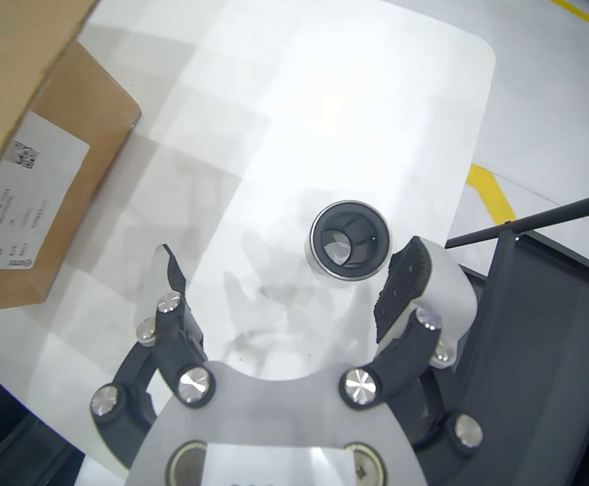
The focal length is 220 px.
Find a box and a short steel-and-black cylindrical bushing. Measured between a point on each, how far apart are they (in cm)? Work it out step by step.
Box: at (66, 118), depth ≈ 17.0 cm
Short steel-and-black cylindrical bushing: at (356, 253), depth ≈ 16.0 cm
Gap in the image plane ≈ 26.1 cm
Depth gap = 17.0 - 16.0 = 1.0 cm
Total distance = sqrt(gap in the image plane^2 + depth gap^2) = sqrt(26.1^2 + 1.0^2) = 26.1 cm
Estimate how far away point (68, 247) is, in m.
0.219
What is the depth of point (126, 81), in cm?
24.5
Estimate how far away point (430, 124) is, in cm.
21.7
